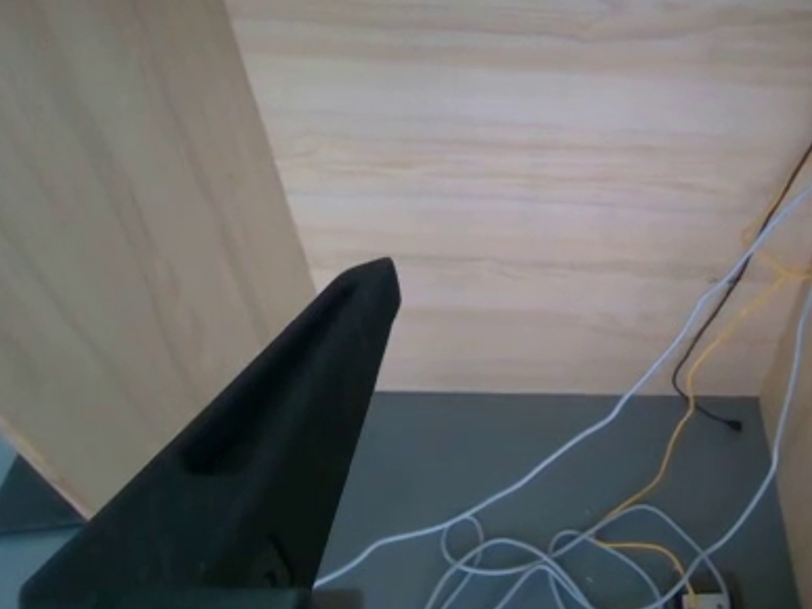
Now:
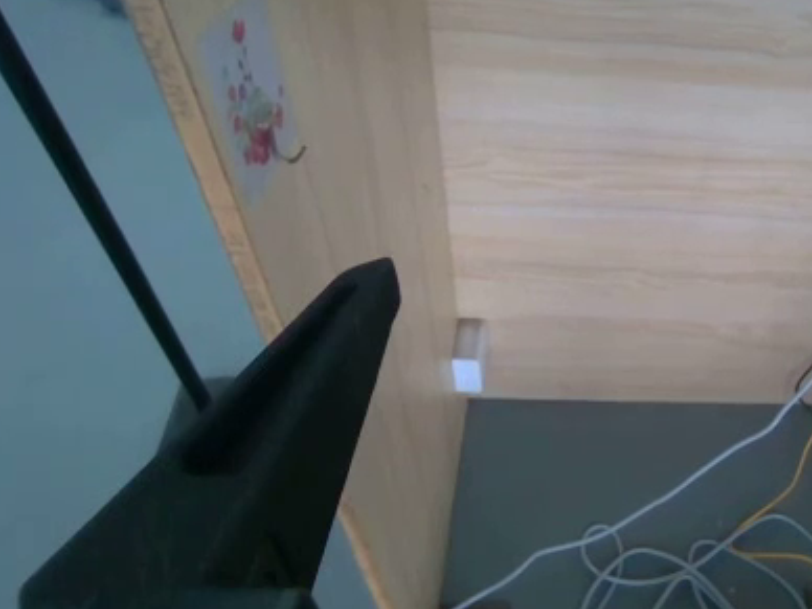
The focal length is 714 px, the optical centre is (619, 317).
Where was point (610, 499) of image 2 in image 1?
[476, 488]
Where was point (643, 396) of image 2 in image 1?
[525, 388]
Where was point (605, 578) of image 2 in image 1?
[460, 568]
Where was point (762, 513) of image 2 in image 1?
[629, 503]
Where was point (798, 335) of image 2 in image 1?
[668, 326]
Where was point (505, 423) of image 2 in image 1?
[381, 413]
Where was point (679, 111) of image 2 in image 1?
[495, 98]
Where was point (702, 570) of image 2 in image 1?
[558, 560]
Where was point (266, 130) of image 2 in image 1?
out of view
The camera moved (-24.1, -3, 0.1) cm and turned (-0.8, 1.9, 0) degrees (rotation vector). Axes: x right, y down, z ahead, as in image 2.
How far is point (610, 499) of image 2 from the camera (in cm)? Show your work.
Match in image 1: (476, 488)
Lens distortion: small
Corrected for the turn = (476, 488) rotated by (0.8, -1.9, 0) degrees = (452, 479)
Shift in x = 452 − 610 = -158 px
Pixels from centre = 452 − 619 = -167 px
Depth = (focal length × move right − pixels from centre × move ahead) ÷ shift = (714 × (-24.1) − (-167) × 0.1) ÷ (-158) = (-17207.4 − (-16.7)) ÷ (-158) = -17190.7 ÷ (-158) = 108.8 cm
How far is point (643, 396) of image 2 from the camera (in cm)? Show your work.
Match in image 1: (525, 388)
Lens distortion: small
Corrected for the turn = (525, 388) rotated by (0.8, -1.9, 0) degrees = (501, 378)
Shift in x = 501 − 643 = -142 px
Pixels from centre = 501 − 619 = -118 px
Depth = (focal length × move right − pixels from centre × move ahead) ÷ shift = (714 × (-24.1) − (-118) × 0.1) ÷ (-142) = (-17207.4 − (-11.8)) ÷ (-142) = -17195.6 ÷ (-142) = 121.1 cm
